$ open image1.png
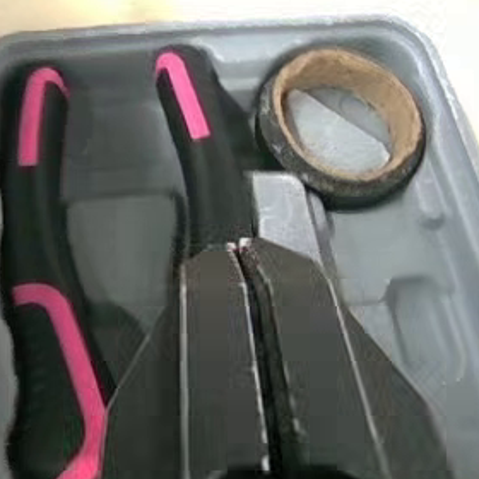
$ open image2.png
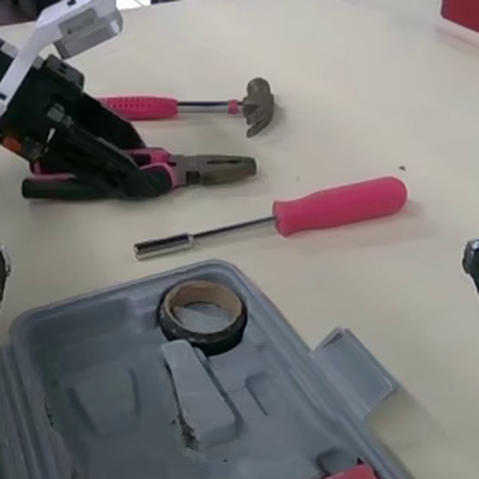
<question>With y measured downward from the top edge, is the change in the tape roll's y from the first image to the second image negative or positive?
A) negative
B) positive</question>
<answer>B)</answer>
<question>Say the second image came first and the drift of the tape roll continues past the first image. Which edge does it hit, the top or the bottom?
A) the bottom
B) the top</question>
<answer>B)</answer>
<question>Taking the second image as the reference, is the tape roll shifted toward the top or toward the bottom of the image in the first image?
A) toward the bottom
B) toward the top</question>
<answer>B)</answer>
